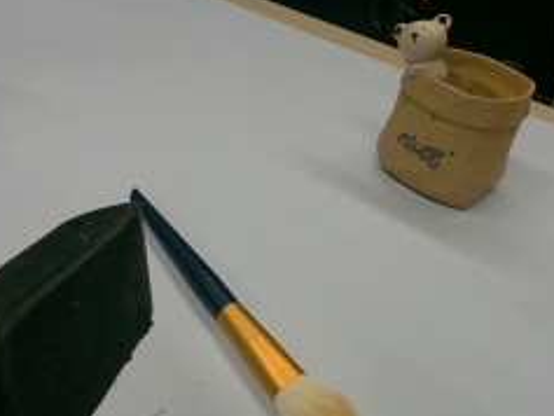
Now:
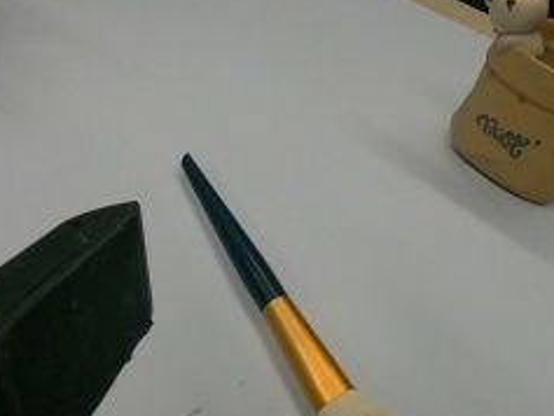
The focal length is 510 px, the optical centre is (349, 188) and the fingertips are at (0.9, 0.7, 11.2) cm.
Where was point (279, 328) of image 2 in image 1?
[232, 330]
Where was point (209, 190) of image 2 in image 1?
[158, 218]
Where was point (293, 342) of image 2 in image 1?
[246, 340]
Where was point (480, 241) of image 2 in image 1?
[411, 244]
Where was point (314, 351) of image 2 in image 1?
[266, 346]
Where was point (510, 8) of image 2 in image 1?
[415, 39]
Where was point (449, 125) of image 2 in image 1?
[376, 147]
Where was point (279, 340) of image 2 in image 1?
[233, 340]
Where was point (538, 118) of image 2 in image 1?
[449, 131]
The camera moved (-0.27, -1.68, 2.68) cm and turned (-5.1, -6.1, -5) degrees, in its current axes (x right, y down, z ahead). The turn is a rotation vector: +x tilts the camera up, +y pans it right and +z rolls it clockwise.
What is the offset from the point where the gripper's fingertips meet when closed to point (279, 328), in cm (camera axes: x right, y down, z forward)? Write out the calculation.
In image 1: (232, 330)
Lens distortion: small
Corrected for the turn = (232, 330) rotated by (5.1, 6.1, 5) degrees = (280, 272)
Shift in y = 272 - 328 = -56 px
Pixels from centre = 272 - 188 = 84 px
Depth = (focal length * move down - pixels from centre * move ahead) / shift = (510 * (-1.68) - 84 * 2.68) / (-56) = (-856.8 - 225.12) / (-56) = -1081.92 / (-56) = 19.3 cm
Right of the camera = (x - centre x) * depth / focal length = (279 - 349) * 19.3 / 510 = -2.6 cm
Down from the camera = (y - centre y) * depth / focal length = (328 - 188) * 19.3 / 510 = 5.3 cm
Offset = (right, down, depth) - fingertips = (-2.6, 5.3, 19.3) - (0.9, 0.7, 11.2) = (-3.5, 4.6, 8.1) cm
Between the fingers? no
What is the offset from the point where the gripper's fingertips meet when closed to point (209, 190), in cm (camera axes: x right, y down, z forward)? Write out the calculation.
In image 1: (158, 218)
Lens distortion: small
Corrected for the turn = (158, 218) rotated by (5.1, 6.1, 5) degrees = (218, 158)
Shift in y = 158 - 190 = -32 px
Pixels from centre = 158 - 188 = -30 px
Depth = (focal length * move down - pixels from centre * move ahead) / shift = (510 * (-1.68) - (-30) * 2.68) / (-32) = (-856.8 - (-80.4)) / (-32) = -776.4 / (-32) = 24.3 cm
Right of the camera = (x - centre x) * depth / focal length = (209 - 349) * 24.3 / 510 = -6.7 cm
Down from the camera = (y - centre y) * depth / focal length = (190 - 188) * 24.3 / 510 = 0.1 cm
Offset = (right, down, depth) - fingertips = (-6.7, 0.1, 24.3) - (0.9, 0.7, 11.2) = (-7.6, -0.6, 13.1) cm
Between the fingers? no
